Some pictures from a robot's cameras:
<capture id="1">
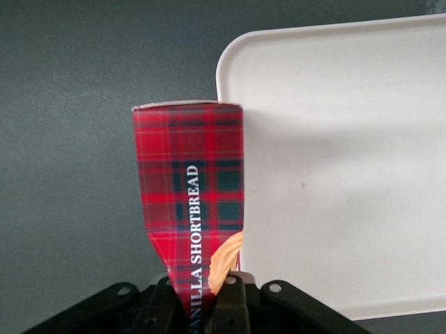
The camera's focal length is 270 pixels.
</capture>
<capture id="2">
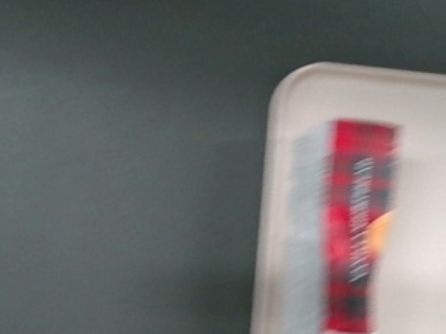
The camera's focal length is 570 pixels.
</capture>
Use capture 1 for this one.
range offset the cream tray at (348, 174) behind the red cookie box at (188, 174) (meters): 0.144
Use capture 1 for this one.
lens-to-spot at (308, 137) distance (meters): 0.234
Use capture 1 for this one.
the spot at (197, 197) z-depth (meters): 0.100
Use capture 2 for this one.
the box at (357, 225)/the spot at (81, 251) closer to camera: box at (357, 225)
